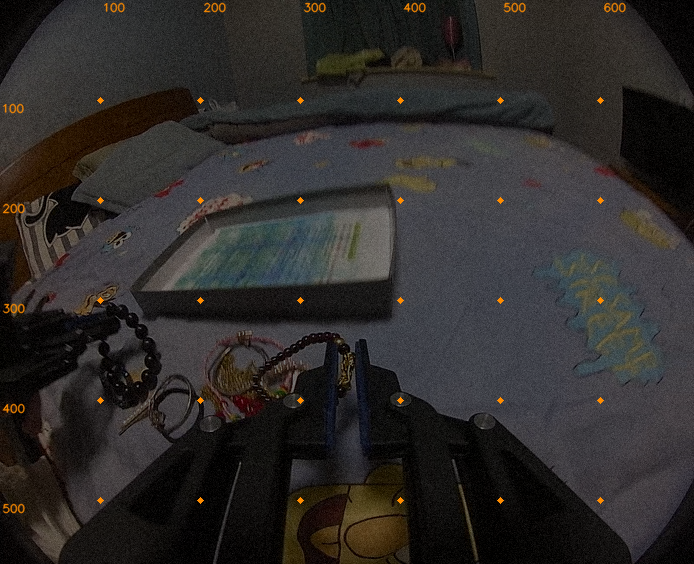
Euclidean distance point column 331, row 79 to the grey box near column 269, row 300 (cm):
231.6
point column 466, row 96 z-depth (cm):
83.0
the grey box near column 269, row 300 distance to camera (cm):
20.2
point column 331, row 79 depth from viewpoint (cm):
174.7
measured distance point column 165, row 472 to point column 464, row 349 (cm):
17.1
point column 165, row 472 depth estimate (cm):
4.0
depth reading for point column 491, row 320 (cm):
17.3
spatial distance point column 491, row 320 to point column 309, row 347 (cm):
13.4
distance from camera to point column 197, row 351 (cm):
19.9
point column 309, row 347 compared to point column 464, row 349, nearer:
point column 464, row 349
